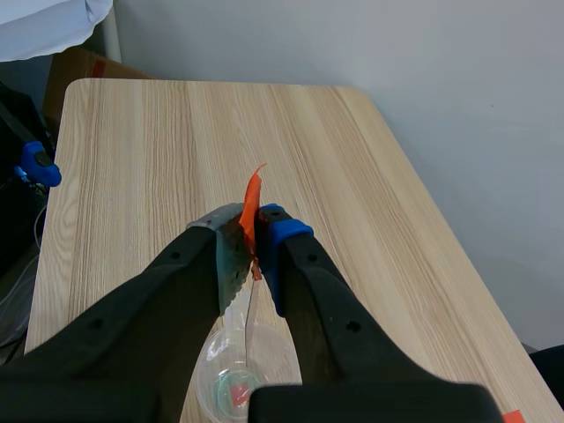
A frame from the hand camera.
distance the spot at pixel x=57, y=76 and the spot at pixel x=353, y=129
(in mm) Around 789 mm
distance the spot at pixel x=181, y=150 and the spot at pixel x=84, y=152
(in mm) Around 144 mm
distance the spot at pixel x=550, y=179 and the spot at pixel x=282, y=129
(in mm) Around 614 mm
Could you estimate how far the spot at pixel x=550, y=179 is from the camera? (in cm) Around 76.0 cm
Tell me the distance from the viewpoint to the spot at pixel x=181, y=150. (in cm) Around 56.1 cm
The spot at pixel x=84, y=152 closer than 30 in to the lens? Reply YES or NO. YES
